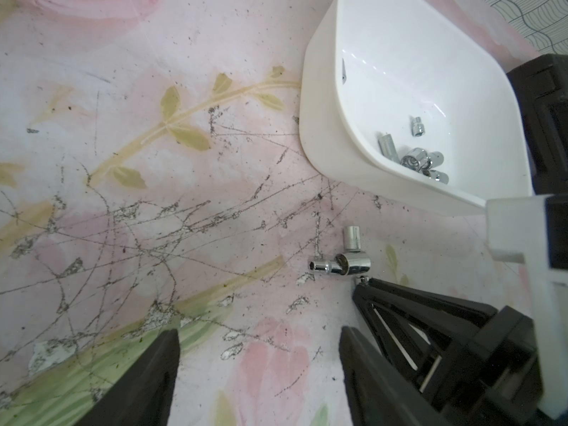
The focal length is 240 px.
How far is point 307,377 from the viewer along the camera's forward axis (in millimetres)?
180

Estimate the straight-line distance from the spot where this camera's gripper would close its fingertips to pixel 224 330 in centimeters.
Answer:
7.1

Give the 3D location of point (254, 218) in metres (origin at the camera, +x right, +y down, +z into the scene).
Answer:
(-0.023, 0.004, 0.180)

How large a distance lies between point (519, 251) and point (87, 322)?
0.224 meters

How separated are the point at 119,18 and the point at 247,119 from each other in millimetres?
108

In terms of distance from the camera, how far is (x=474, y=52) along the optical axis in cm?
26.0

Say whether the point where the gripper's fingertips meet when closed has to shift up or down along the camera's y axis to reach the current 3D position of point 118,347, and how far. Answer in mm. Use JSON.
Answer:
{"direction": "down", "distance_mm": 22}

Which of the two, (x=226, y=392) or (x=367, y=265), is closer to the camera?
(x=226, y=392)

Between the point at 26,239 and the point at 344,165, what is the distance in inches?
7.80

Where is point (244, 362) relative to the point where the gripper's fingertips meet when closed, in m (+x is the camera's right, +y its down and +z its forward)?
(-0.017, 0.045, 0.063)

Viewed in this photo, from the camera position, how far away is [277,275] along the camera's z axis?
18.1 centimetres

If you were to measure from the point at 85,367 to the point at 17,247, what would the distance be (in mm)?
68

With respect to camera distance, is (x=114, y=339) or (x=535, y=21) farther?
(x=535, y=21)

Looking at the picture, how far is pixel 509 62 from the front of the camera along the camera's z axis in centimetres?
48.9

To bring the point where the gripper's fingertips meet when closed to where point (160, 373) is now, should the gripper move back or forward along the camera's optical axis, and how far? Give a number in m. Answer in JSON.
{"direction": "back", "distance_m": 0.019}

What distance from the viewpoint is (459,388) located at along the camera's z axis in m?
0.145

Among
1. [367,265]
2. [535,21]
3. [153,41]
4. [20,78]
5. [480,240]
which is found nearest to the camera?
[20,78]

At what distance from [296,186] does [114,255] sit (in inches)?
5.46

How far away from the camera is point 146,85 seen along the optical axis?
155 mm

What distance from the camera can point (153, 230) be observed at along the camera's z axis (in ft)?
0.471

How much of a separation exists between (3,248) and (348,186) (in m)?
0.242

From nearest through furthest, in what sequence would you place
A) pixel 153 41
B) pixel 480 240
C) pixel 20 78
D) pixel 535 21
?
1. pixel 20 78
2. pixel 153 41
3. pixel 480 240
4. pixel 535 21

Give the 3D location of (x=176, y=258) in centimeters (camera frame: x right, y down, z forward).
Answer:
(-7.0, 2.8, 14.8)

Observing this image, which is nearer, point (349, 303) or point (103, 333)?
point (103, 333)

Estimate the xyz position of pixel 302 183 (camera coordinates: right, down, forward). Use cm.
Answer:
(1.4, -2.4, 20.7)

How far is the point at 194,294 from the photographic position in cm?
15.0

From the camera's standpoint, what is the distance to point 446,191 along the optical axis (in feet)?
0.613
